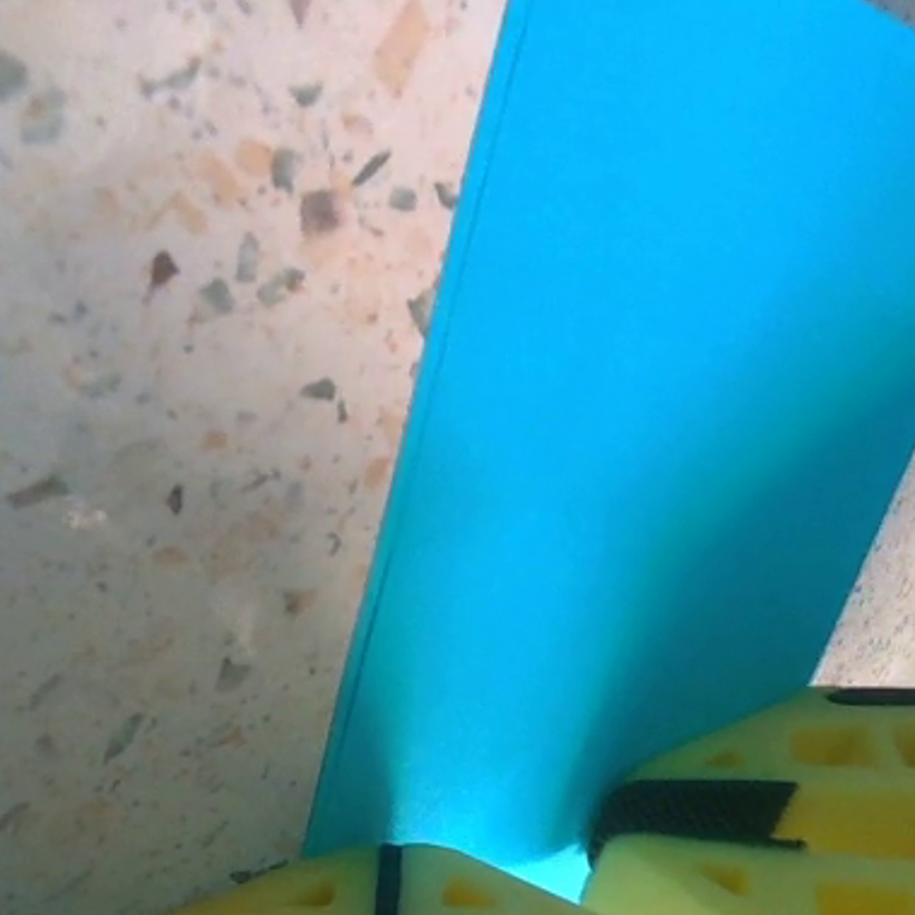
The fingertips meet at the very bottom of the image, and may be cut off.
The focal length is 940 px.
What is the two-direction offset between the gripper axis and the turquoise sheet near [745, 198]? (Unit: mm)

In the gripper's frame, pointing the fingers straight at the turquoise sheet near [745, 198] calls for a shift of 33 mm to the right and 62 mm up.

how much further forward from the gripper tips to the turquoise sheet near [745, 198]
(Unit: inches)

1.0 in in the pointing direction.

